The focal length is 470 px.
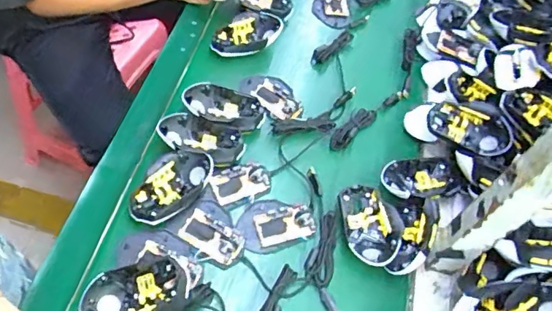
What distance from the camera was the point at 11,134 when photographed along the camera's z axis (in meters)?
1.161

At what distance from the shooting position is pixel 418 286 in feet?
2.000

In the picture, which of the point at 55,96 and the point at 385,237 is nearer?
the point at 385,237

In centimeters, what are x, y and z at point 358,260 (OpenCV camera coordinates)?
(10.8, 13.7, 61.1)

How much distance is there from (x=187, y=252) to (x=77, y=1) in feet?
1.783

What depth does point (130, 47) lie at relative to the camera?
117.2cm

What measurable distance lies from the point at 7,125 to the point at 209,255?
831 mm

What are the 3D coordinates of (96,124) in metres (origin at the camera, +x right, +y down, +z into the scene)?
(-0.340, -0.059, 0.885)

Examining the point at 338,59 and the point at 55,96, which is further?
the point at 55,96

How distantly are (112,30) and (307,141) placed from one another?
0.664 m

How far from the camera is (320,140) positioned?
71.8 cm

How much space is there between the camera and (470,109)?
69.5 centimetres

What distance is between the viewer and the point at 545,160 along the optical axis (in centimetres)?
41.5

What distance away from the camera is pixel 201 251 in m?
0.598

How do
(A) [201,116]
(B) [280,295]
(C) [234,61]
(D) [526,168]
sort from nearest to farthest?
1. (D) [526,168]
2. (B) [280,295]
3. (A) [201,116]
4. (C) [234,61]

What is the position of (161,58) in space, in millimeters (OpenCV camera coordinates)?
(-194, -164, 796)

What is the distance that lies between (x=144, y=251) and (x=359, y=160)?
34.2 cm

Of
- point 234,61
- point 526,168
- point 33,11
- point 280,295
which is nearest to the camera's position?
point 526,168

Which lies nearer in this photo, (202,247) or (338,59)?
(202,247)

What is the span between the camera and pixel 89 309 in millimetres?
535

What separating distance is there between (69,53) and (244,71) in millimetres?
362

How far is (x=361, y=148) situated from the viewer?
73.1 cm

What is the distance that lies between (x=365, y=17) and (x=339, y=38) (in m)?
0.085
